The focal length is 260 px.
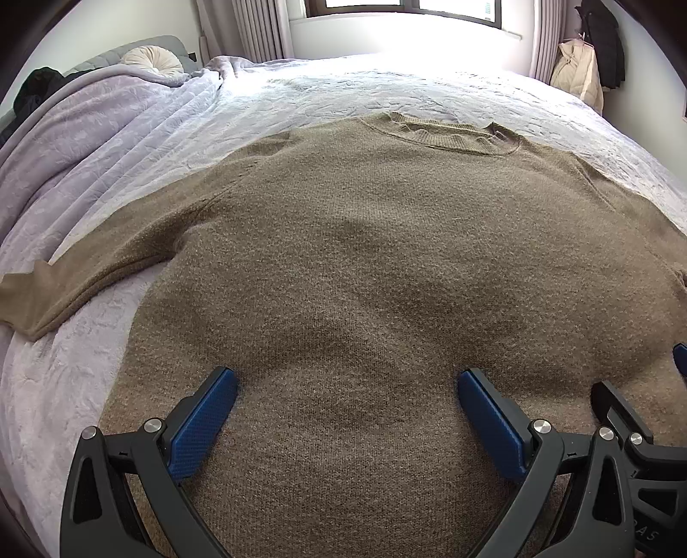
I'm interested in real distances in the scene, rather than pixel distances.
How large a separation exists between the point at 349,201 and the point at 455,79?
60.4 centimetres

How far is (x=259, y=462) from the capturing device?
76mm

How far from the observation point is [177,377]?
0.097 metres

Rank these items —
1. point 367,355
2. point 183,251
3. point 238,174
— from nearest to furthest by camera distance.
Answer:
point 367,355, point 183,251, point 238,174

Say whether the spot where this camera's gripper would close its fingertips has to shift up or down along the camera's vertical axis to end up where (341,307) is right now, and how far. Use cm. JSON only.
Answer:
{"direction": "up", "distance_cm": 2.8}

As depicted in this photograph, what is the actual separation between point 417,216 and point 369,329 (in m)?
0.073

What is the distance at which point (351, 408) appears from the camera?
89 mm

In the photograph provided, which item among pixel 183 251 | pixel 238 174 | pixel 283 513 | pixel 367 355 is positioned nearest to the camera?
pixel 283 513

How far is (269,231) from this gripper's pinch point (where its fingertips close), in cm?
8.0

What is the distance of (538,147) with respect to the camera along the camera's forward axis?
0.201 m

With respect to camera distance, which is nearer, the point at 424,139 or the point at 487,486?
the point at 487,486

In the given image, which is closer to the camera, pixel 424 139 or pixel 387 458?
pixel 387 458

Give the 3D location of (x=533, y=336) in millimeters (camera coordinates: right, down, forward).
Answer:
(83, 20, 95)

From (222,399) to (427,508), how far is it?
8.4 cm

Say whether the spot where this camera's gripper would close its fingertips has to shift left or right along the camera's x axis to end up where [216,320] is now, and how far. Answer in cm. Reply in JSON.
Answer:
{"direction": "left", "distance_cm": 5.9}

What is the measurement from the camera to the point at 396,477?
7.3 cm

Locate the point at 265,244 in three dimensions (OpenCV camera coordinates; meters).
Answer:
(-0.042, -0.025, 0.134)

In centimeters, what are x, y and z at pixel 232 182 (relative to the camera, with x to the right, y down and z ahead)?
(-8.5, -8.3, 17.5)

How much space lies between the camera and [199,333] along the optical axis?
0.358ft

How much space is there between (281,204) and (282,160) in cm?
6.0

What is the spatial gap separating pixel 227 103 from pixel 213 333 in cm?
60.5

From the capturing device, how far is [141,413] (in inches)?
3.32

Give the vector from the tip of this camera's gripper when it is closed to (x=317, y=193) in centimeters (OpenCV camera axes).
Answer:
(-1.7, -9.6, 2.6)

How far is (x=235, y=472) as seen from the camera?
73 mm

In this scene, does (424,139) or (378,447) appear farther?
(424,139)

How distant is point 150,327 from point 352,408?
108 millimetres

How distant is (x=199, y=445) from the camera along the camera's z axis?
0.067 m
